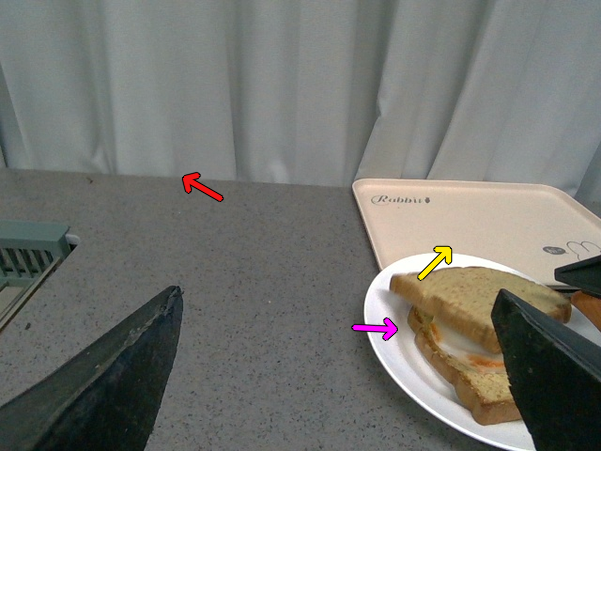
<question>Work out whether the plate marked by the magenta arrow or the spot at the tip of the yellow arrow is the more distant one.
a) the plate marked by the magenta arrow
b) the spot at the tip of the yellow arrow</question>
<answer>b</answer>
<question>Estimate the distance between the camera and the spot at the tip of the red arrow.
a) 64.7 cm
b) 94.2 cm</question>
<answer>a</answer>
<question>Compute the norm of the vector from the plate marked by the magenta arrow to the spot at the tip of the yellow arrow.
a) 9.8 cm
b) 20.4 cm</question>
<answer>b</answer>
